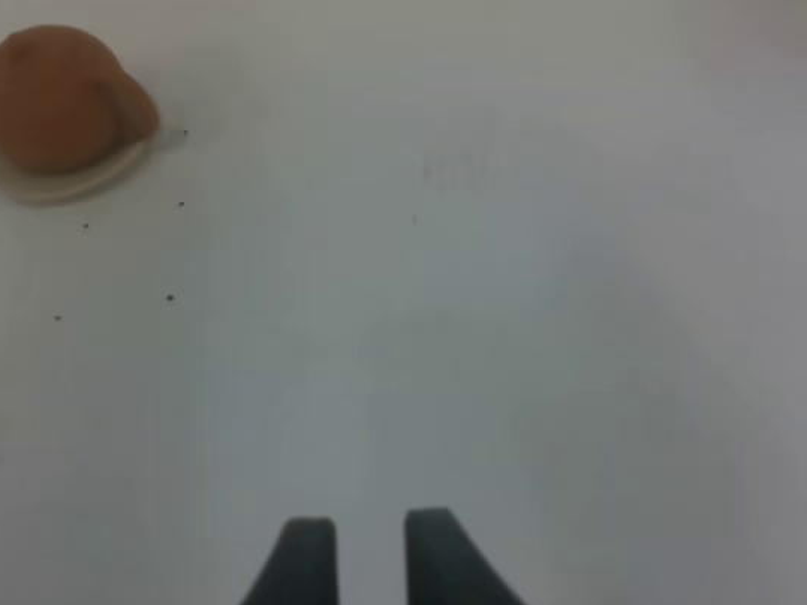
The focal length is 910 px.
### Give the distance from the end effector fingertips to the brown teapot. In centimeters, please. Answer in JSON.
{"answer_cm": 44.1}

